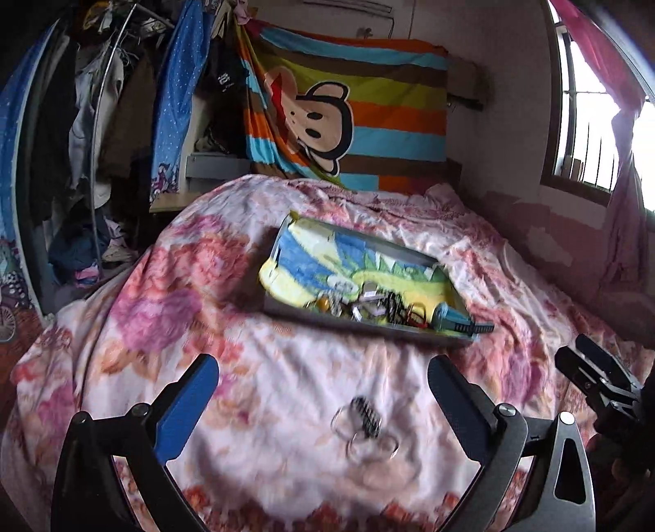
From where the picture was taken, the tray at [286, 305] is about 304 mm away.
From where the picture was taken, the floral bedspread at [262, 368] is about 246 mm away.
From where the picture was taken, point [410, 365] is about 308 mm away.
